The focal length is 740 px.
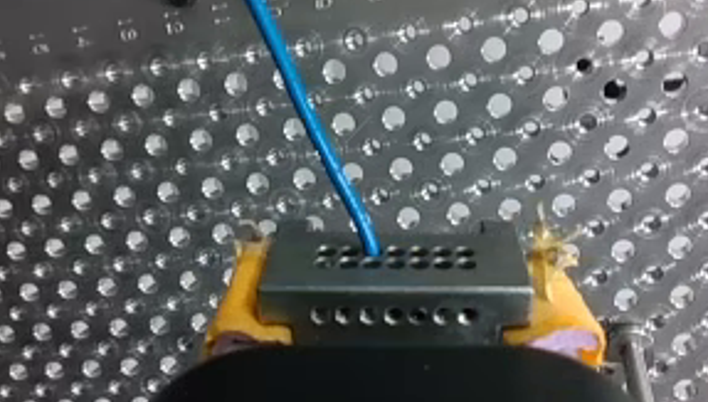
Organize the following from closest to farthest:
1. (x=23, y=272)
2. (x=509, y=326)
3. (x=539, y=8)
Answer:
(x=509, y=326)
(x=539, y=8)
(x=23, y=272)

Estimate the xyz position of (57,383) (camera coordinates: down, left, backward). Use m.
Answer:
(0.087, 0.141, -0.361)

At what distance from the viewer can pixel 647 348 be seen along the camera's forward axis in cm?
30.4

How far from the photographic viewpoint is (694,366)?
0.30m

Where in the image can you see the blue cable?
(289,82)

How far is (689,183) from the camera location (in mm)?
280

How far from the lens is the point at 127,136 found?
317 millimetres

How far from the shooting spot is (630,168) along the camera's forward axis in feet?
0.93

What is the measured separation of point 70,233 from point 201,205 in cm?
6.4

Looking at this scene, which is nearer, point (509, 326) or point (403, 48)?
point (509, 326)

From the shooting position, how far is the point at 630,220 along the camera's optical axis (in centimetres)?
29.0

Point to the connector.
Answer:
[391,257]

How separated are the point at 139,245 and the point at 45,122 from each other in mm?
64

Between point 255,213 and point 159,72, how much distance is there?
68 millimetres

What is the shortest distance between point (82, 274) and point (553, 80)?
221 mm

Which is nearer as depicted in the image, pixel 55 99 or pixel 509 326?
pixel 509 326

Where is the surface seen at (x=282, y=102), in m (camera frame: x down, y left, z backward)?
(-0.039, 0.028, -0.296)

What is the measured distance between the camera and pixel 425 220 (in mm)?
298

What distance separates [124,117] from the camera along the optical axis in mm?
316
